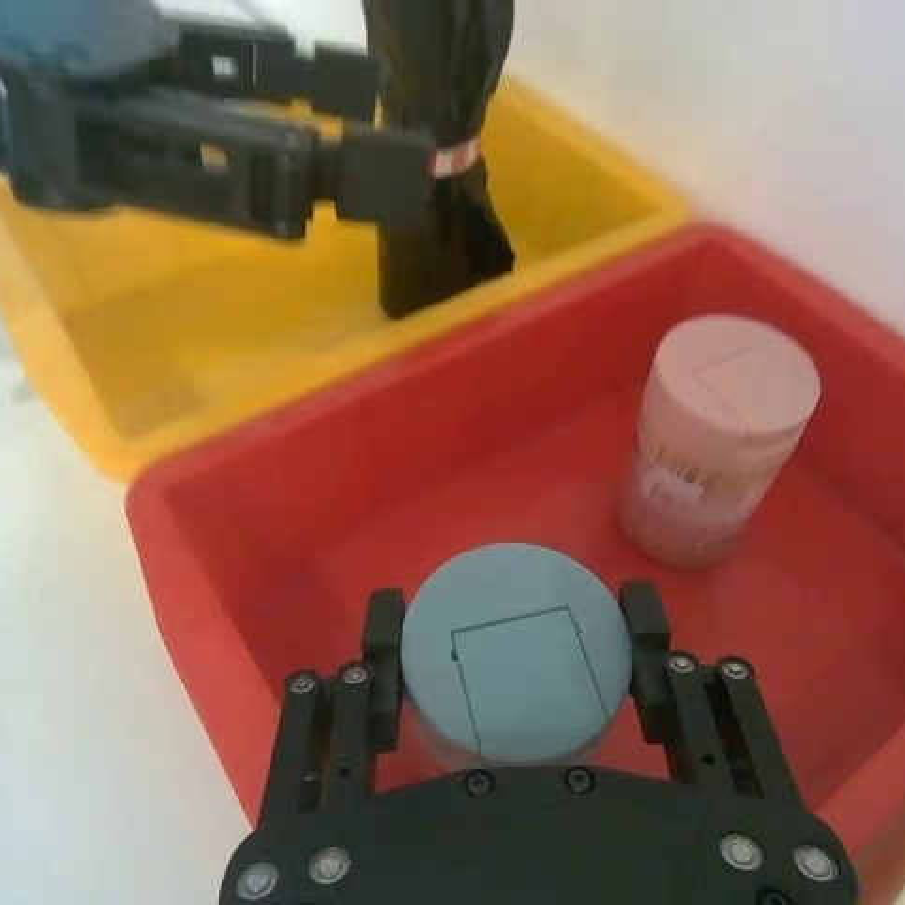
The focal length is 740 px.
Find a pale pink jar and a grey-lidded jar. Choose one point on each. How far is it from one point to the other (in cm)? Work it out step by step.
Pale pink jar: pixel (715, 444), depth ≈ 21.4 cm
Grey-lidded jar: pixel (515, 651), depth ≈ 16.0 cm
Difference across the image ≈ 7.5 cm
Depth difference = 21.4 − 16.0 = 5.4 cm
Straight-line distance = √(difference across the image² + depth difference²) = √(7.5² + 5.4²) = 9.2 cm
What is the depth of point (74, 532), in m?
0.27
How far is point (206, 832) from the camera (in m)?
0.21
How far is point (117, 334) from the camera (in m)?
0.33
